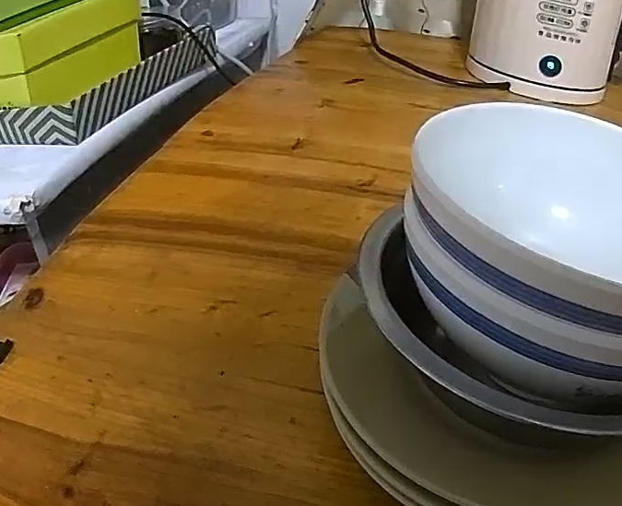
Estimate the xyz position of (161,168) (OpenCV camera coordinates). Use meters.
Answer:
(-0.103, -0.061, 0.380)

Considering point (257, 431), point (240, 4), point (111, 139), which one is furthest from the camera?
point (240, 4)

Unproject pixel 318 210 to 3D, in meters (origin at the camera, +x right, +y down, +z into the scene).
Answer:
(0.004, -0.024, 0.326)

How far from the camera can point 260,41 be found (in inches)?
28.54

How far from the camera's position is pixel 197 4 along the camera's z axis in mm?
644

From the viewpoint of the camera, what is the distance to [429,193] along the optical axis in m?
0.143

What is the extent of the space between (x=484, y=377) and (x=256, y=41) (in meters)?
0.662

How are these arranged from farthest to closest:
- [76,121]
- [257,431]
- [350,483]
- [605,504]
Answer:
1. [76,121]
2. [257,431]
3. [350,483]
4. [605,504]

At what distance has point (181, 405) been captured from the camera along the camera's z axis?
21.8 centimetres

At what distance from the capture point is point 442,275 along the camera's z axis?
145mm

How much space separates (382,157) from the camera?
0.381 metres

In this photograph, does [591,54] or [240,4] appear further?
[240,4]

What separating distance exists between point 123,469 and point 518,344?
0.149 meters

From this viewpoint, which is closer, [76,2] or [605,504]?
[605,504]

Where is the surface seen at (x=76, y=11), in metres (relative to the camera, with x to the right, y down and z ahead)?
(-0.207, -0.219, 0.433)

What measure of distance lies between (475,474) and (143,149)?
0.456 meters

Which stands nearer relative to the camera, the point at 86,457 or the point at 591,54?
the point at 86,457

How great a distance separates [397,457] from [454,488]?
1.9cm

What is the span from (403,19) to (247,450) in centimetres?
62.0

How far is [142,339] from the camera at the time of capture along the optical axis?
0.248 metres

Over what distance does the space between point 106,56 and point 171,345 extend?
35.7cm

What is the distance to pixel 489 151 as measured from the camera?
18.9cm

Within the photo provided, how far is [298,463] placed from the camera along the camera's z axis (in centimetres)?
19.4
